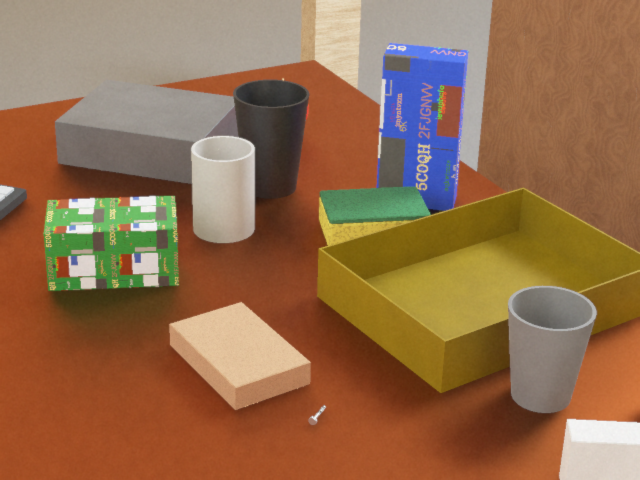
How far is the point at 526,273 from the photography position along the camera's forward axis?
1317 millimetres

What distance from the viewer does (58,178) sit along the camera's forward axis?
149.1 centimetres

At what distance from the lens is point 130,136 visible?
148.0 centimetres

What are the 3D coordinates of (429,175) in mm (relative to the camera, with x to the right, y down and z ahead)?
(119, -70, 1426)

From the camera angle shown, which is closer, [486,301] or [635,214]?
[486,301]

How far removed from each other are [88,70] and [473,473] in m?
2.81

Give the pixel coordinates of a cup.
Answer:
(547,350)

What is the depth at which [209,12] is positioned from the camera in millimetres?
4134

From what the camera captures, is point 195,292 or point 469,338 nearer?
point 469,338

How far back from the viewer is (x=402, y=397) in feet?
3.69

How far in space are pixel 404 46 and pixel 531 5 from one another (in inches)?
21.67

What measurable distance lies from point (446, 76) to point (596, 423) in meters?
0.49

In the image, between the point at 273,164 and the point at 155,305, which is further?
the point at 273,164

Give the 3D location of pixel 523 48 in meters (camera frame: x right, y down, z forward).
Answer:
(0.300, -0.282, 1.927)

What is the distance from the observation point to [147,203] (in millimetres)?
1299

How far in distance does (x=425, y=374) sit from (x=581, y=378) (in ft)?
0.46

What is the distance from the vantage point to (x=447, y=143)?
1.41 meters

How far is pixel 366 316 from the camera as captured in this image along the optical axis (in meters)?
1.21
